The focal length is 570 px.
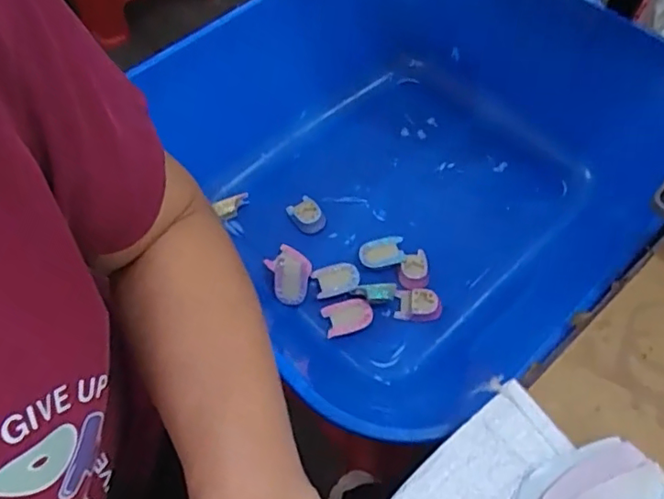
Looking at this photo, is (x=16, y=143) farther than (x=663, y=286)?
No

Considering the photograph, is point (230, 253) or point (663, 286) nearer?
point (230, 253)

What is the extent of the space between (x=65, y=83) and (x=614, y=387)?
15.17 inches

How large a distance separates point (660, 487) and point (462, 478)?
0.11 meters

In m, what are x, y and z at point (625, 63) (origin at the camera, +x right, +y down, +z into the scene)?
(0.390, -0.246, 0.754)

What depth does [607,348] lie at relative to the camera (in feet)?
1.35

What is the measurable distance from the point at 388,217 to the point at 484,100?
0.831 ft

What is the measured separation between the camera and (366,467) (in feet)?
1.97

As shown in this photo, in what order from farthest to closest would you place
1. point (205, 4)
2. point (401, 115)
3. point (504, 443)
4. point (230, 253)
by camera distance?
point (205, 4), point (401, 115), point (504, 443), point (230, 253)

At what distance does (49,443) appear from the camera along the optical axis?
22.0 cm

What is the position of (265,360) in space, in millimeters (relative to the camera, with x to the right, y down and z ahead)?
(-36, 60, 306)

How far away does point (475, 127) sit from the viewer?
0.82m

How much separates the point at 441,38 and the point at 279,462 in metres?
0.73

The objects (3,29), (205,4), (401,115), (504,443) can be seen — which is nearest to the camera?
(3,29)

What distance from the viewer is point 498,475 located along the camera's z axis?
0.37 meters

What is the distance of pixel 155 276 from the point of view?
303mm

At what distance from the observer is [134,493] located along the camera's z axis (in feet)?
1.34

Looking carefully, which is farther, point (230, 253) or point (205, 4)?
point (205, 4)

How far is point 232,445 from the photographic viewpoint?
0.26m

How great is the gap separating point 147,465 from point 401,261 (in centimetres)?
37.9

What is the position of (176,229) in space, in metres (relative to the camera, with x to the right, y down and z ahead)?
(-0.087, -0.011, 0.318)

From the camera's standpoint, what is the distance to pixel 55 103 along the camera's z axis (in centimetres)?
22.5
